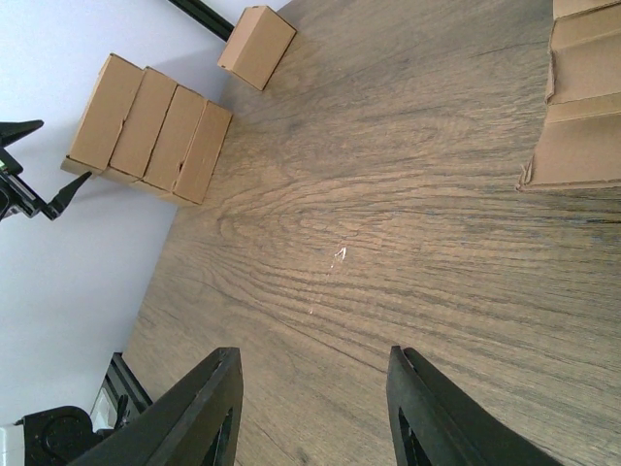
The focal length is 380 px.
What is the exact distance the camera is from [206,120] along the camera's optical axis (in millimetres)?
664

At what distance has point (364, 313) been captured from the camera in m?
0.309

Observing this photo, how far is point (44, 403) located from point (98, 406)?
0.301ft

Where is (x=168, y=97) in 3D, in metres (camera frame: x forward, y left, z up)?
(0.631, 0.235, 0.227)

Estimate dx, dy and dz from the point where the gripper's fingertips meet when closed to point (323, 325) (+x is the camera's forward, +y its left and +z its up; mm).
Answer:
(243, -12, -48)

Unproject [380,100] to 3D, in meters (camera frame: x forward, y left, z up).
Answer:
(0.386, -0.074, 0.135)

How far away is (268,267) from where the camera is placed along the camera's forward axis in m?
0.437

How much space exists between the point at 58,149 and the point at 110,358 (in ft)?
1.352

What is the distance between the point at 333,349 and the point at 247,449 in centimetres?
13.8

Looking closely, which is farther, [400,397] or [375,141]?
[375,141]

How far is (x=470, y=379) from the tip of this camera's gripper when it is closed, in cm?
17.5

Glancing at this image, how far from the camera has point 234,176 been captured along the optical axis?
1.959ft

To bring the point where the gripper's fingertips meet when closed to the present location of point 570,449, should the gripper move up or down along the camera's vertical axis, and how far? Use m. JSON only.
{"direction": "down", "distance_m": 0.071}

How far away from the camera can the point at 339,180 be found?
1.288ft

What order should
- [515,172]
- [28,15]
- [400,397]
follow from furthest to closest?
[28,15], [515,172], [400,397]

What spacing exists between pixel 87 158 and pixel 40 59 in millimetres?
261

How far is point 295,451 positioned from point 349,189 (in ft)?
0.785

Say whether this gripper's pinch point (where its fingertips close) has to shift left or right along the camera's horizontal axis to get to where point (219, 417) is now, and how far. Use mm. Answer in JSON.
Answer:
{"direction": "left", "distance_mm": 21}

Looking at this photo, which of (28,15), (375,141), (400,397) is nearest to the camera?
(400,397)

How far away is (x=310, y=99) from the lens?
0.496 metres

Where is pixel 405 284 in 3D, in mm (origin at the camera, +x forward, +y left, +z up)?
(289, -74, -40)

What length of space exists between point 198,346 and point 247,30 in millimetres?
481

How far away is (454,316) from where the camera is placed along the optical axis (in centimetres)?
25.0

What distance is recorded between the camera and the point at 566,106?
230mm

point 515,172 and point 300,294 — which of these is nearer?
point 515,172

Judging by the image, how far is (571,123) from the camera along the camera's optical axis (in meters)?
0.225
